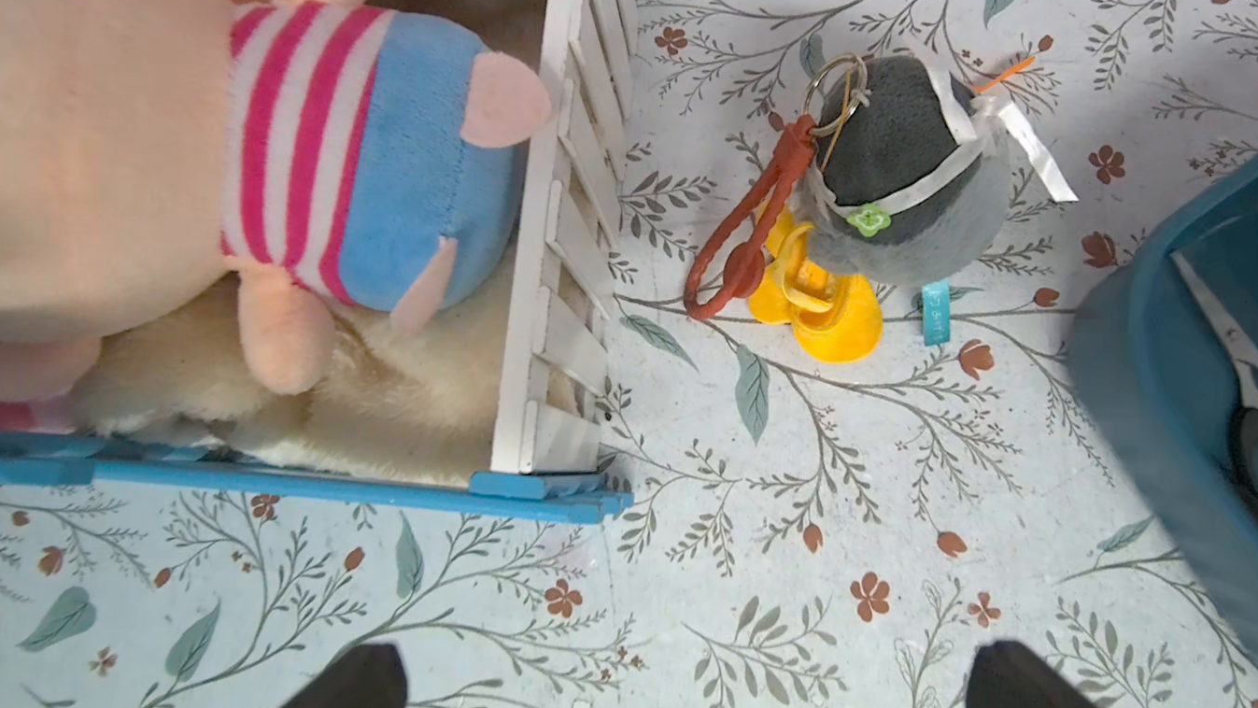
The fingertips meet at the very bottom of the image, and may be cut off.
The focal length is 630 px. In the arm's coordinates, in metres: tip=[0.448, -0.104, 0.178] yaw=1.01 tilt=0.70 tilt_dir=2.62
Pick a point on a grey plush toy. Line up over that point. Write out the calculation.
Grey plush toy: at (902, 192)
Where the gripper would land: (719, 550)
Offset right in the image ≈ 0.064 m
Offset up in the image ≈ 0.115 m
Image right, in the arm's axes = (cos(yaw), sin(yaw)) = (cos(1.01), sin(1.01)) = (0.532, 0.847)
Image up, in the arm's axes = (-sin(yaw), cos(yaw)) = (-0.847, 0.532)
Move = offset right * image right + offset up * image up = 0.064 * (0.532, 0.847) + 0.115 * (-0.847, 0.532) = (-0.063, 0.115) m
Target = tip + move = (0.448, -0.104) + (-0.063, 0.115) = (0.385, 0.011) m
Distance to move = sqrt((-0.063)^2 + 0.115^2) = 0.131 m
Lined up already (within 0.02 m)? 0.131 >= 0.02, so no
